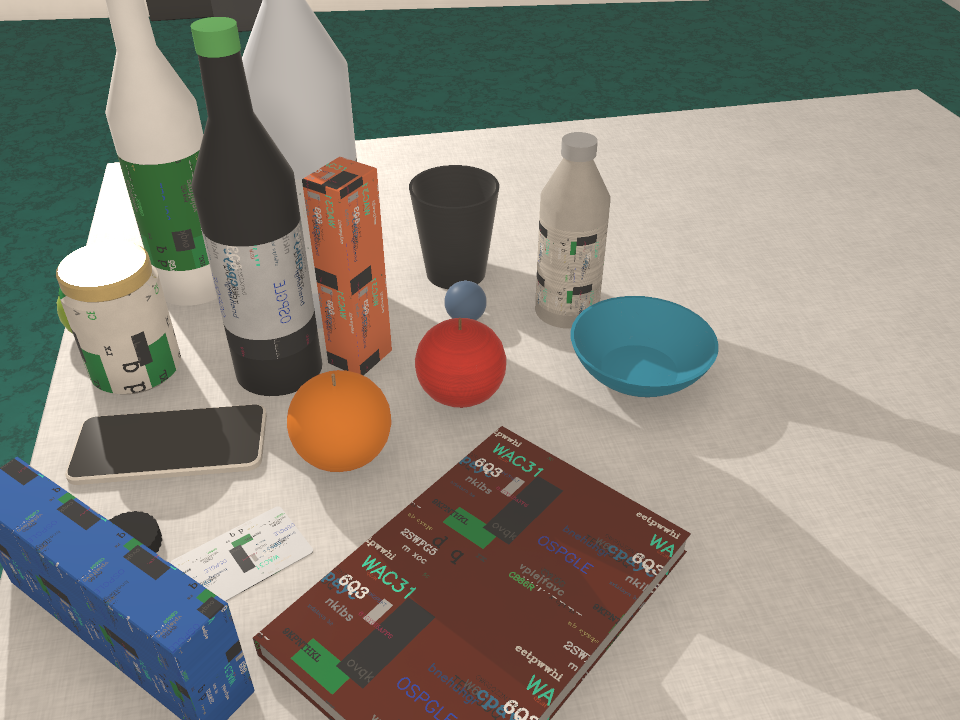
1. Checking: how far is the card seen at (245,554) from my camera right now? Measure in inches. Number only.
24.4
2. Compute the depth of the bottle seen at (572,234) in camera coordinates. Measure in inches. Number only.
29.9
3. depth from camera for the phone seen at (168,444)
Measure in inches. Number only.
27.3
